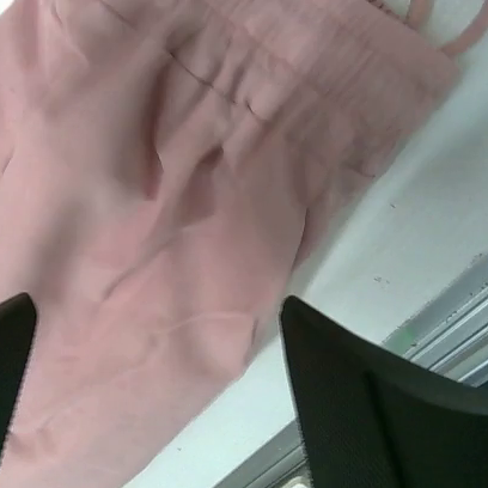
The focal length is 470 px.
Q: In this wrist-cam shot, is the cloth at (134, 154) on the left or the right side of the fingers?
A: Left
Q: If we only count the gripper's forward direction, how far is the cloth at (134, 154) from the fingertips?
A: 77 millimeters
